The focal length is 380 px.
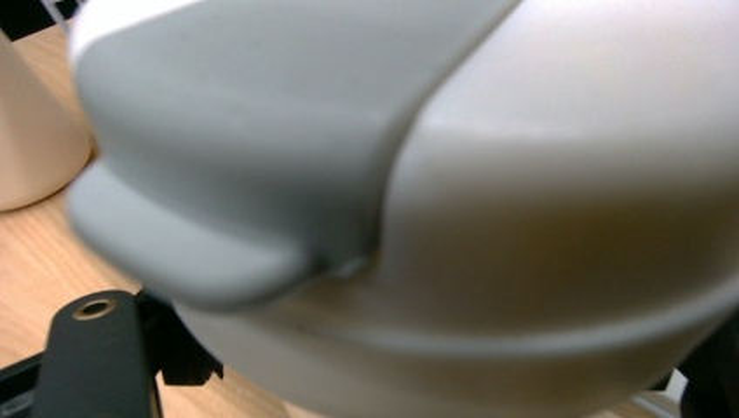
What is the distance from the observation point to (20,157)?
0.231 m

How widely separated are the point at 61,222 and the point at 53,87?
0.642 feet

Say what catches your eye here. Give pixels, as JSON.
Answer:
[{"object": "container", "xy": [487, 216]}]

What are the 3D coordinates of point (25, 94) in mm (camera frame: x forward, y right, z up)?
(229, -209, 69)

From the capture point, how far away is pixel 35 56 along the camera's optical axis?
1.275ft

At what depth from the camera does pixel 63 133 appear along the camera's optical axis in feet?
0.818

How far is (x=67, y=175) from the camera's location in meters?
0.250

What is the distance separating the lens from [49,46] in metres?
0.404

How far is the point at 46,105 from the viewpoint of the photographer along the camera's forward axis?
0.241 meters

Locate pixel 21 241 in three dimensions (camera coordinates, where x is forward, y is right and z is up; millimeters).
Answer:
(223, -205, -19)

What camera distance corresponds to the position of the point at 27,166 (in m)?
0.234

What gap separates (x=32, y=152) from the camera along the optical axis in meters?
0.234
